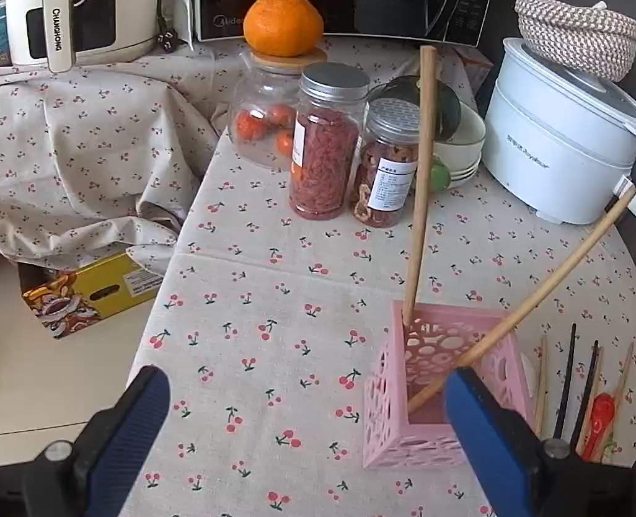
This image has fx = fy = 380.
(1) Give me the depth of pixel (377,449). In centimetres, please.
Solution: ~19.9 cm
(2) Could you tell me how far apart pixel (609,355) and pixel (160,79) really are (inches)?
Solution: ~24.7 in
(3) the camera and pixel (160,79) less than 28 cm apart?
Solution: nope
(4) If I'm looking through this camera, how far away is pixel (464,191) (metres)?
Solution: ~0.447 m
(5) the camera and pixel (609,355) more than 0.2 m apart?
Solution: yep
